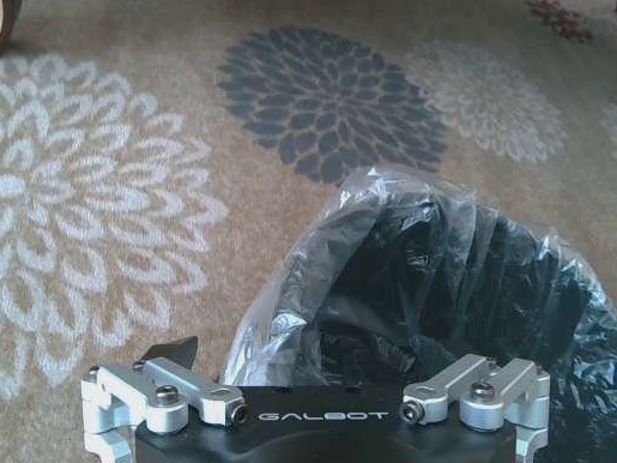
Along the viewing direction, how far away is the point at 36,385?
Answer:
Around 38.2 centimetres
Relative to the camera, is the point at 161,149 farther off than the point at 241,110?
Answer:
Nope
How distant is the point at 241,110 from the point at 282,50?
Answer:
Around 17.9 centimetres
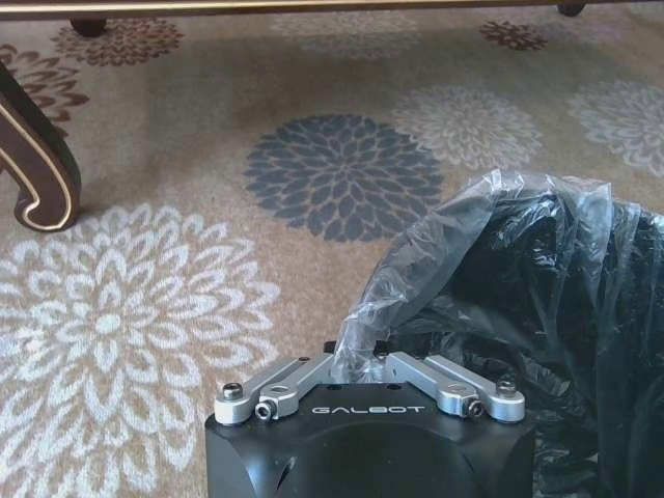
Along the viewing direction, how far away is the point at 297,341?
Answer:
Around 54.8 centimetres
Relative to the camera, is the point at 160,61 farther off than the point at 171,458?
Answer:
Yep
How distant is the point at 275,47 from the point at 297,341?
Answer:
Around 86.5 centimetres
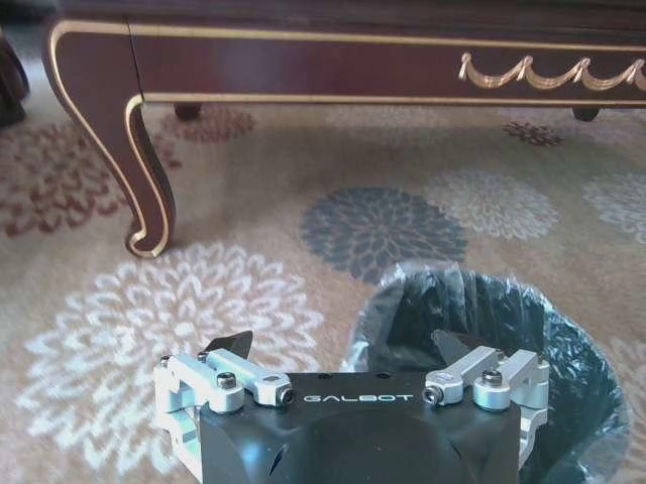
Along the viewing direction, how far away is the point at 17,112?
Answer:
Around 118.6 centimetres
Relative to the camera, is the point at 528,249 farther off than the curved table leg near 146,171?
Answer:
Yep
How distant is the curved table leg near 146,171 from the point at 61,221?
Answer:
Around 32.4 centimetres
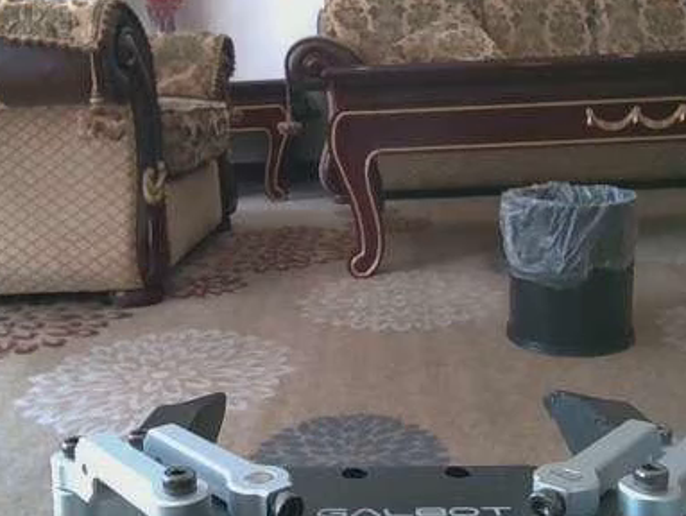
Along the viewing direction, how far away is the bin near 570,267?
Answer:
Around 113.7 centimetres
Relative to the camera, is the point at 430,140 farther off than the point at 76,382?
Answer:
Yep
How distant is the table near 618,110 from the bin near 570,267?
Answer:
Around 69.0 centimetres
